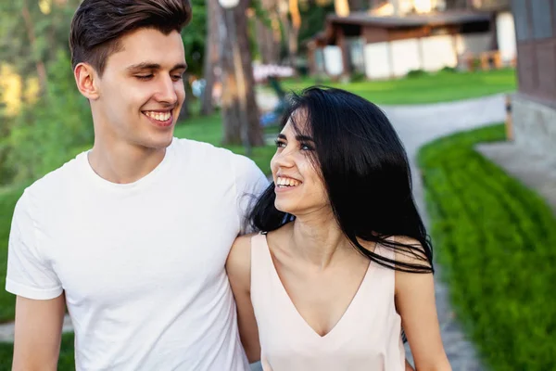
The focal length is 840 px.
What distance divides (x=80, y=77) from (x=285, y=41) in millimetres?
63847

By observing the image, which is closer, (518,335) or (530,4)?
(518,335)

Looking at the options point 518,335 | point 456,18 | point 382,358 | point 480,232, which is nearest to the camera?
point 382,358

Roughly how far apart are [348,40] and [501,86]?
19405 mm

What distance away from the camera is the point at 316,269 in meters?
2.56

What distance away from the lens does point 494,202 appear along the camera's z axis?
978cm

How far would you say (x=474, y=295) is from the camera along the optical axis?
6.45 metres

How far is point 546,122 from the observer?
1344cm

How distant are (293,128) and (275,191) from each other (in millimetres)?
193

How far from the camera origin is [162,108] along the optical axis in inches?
99.1

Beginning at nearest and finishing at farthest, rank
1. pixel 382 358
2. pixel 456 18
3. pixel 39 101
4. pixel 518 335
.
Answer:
1. pixel 382 358
2. pixel 518 335
3. pixel 39 101
4. pixel 456 18

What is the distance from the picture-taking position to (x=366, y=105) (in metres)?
2.49

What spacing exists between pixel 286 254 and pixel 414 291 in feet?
1.37

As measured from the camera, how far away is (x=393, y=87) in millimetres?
36406

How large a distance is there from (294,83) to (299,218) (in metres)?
44.5

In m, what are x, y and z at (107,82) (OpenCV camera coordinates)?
(-0.52, -0.31, 2.56)

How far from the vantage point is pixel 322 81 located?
151 feet

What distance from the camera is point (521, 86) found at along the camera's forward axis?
1647cm

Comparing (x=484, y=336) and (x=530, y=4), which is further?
(x=530, y=4)

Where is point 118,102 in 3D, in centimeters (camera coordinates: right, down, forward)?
(-48, -25, 254)

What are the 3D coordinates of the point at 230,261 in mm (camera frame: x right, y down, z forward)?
(-149, 236, 2637)

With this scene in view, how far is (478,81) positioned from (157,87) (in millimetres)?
32417
